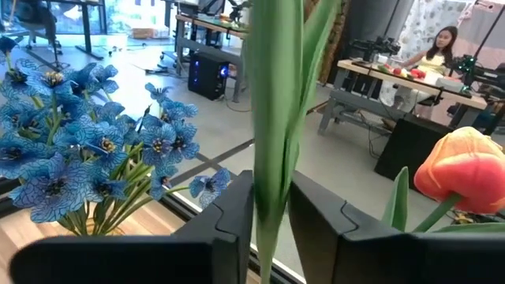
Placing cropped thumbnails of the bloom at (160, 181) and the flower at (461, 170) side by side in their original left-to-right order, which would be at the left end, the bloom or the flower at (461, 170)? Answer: the bloom
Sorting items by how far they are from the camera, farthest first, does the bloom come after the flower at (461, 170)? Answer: no
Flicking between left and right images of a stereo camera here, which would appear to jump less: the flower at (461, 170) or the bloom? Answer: the bloom
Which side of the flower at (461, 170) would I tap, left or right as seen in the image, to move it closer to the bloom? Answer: right
